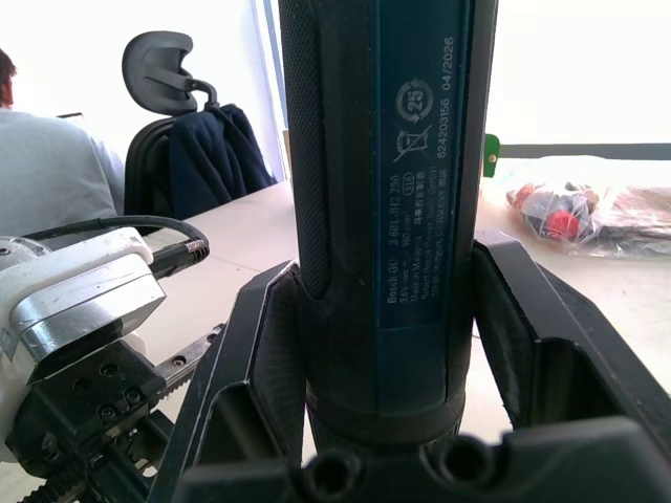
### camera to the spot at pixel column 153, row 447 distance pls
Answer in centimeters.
14.9 cm

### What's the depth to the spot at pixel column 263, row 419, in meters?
0.062 m

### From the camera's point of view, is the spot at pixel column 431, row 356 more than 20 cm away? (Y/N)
N

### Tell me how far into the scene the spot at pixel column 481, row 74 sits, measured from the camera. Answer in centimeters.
6.4 cm

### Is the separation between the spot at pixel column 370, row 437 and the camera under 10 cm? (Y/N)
Y

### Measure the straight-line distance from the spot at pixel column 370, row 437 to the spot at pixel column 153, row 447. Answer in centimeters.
10.5 cm

